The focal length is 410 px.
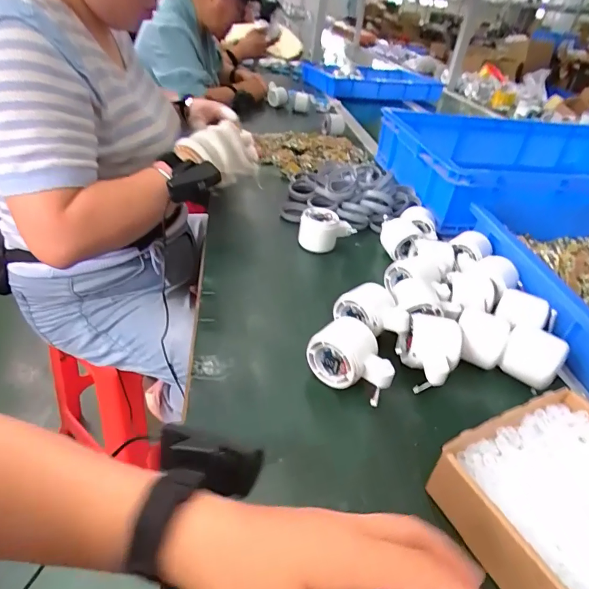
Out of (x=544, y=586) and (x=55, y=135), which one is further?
(x=55, y=135)

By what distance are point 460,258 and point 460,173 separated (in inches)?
6.69

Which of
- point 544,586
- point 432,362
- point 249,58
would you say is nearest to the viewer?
point 544,586

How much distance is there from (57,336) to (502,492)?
0.71 metres

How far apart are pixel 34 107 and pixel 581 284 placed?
73.2 centimetres

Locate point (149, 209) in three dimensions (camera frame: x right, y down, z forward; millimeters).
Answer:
(-189, -111, 527)

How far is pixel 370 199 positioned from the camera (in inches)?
29.20

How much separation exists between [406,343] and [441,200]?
1.227 ft

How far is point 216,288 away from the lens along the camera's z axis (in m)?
0.53

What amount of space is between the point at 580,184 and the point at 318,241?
0.47 metres

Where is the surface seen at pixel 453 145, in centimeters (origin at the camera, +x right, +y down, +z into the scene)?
(39.9, -37.5, 101.9)

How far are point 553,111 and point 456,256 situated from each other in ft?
4.72

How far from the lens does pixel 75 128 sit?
48.3cm

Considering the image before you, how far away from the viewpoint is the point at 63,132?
47.7 cm

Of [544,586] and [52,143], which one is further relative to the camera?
[52,143]

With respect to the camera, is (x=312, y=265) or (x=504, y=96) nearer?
(x=312, y=265)

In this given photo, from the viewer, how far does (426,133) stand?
0.99m

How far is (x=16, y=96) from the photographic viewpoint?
0.44 m

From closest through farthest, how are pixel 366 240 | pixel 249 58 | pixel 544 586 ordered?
pixel 544 586 → pixel 366 240 → pixel 249 58

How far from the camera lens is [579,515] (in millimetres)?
302

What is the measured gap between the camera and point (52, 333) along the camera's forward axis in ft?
2.34

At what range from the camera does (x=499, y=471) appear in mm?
321

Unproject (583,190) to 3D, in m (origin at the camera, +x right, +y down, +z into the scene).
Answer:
(0.501, -0.180, 0.703)
